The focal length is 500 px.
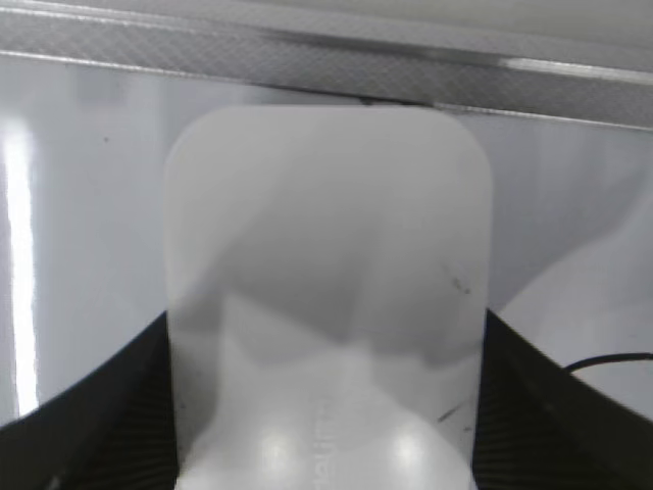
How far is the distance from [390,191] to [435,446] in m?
0.052

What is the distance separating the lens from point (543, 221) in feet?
0.376

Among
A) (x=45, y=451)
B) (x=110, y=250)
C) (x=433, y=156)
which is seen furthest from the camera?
(x=110, y=250)

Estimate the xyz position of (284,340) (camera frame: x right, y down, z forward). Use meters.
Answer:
(-0.009, 0.022, 0.096)

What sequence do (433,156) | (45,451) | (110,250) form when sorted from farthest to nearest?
(110,250), (433,156), (45,451)

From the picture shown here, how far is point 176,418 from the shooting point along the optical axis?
3.94 inches

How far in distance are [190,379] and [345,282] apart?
0.036 meters

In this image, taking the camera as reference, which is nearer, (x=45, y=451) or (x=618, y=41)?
(x=45, y=451)

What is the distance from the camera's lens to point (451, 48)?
0.104m

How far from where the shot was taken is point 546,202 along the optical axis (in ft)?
0.372

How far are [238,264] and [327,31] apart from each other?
0.052 meters

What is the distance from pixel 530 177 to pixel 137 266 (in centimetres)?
9.4

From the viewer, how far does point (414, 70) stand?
0.106 meters

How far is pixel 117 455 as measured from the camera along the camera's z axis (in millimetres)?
75

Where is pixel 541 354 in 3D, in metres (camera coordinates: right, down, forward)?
(0.038, 0.023, 0.090)

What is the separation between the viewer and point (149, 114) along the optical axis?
0.111 m

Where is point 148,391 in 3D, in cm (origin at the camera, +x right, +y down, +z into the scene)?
(-3.1, 2.8, 8.6)

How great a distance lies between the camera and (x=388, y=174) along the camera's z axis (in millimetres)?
91

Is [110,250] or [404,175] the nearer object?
[404,175]

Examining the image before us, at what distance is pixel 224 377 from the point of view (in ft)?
0.321

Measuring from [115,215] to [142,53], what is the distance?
38 mm

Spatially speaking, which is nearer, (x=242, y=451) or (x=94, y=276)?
(x=242, y=451)
